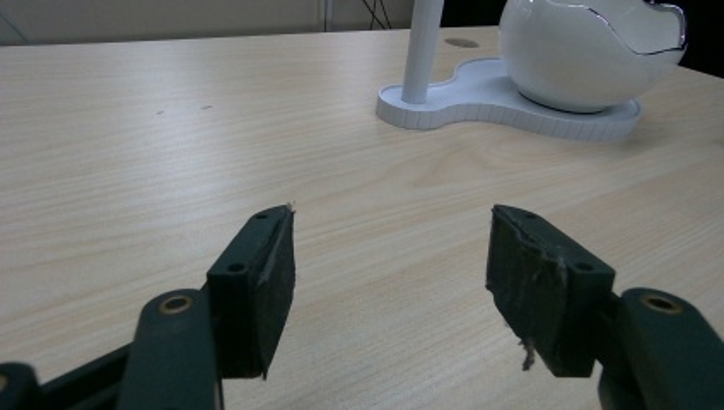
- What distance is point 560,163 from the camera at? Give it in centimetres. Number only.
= 26
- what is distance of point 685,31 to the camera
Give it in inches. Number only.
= 11
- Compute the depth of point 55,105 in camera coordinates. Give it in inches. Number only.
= 10
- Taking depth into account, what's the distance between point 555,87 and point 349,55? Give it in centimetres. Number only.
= 23
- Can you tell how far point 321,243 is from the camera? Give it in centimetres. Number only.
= 18
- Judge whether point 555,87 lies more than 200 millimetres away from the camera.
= Yes
